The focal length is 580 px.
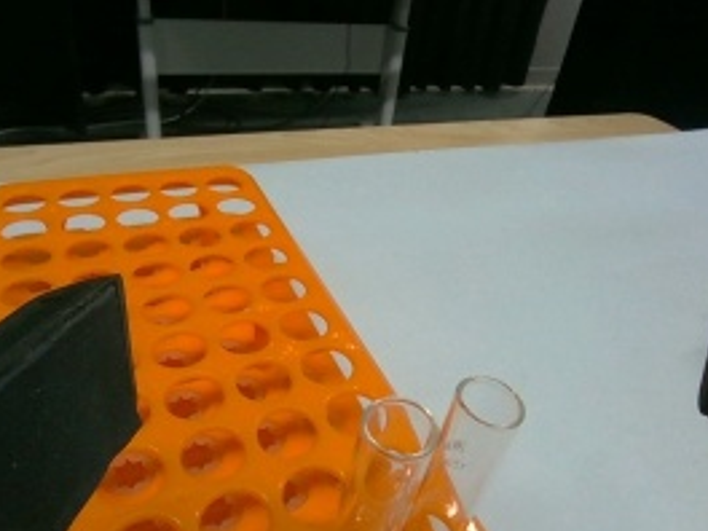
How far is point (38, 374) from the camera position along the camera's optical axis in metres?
0.07

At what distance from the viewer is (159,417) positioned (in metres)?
0.18

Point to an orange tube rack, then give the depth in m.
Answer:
(183, 398), 0.189 m

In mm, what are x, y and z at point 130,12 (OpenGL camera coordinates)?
(-731, 827, -1920)

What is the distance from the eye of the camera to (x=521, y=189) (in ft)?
1.49

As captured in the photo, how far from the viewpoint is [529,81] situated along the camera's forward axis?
2.77 metres

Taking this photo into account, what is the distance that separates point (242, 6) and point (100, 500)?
77.72 inches

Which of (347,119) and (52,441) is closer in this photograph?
(52,441)

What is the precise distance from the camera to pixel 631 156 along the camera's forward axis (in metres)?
0.54

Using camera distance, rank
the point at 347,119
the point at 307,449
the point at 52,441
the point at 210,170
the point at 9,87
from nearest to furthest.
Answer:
the point at 52,441 → the point at 307,449 → the point at 210,170 → the point at 9,87 → the point at 347,119

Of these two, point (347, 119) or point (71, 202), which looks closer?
point (71, 202)

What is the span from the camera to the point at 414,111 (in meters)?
2.37

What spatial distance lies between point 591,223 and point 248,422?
0.33 meters

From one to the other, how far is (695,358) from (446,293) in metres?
0.14

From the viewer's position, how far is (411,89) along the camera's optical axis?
2.50 meters

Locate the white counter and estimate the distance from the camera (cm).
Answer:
(599,264), 37.6 cm

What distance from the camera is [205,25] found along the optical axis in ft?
5.40

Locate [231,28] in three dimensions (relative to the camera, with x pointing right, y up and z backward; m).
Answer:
(-0.349, 0.679, -1.683)

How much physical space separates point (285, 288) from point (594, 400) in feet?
0.51
